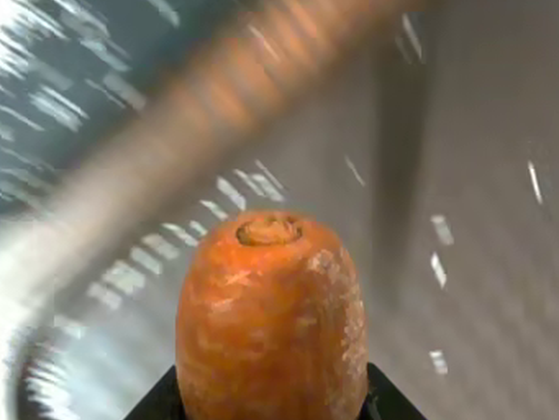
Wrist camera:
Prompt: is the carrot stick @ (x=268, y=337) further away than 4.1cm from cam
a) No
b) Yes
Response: b

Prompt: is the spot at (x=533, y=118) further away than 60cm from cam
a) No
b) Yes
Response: a

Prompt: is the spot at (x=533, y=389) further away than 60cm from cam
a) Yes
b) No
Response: b

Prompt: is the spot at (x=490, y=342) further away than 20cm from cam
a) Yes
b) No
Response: a

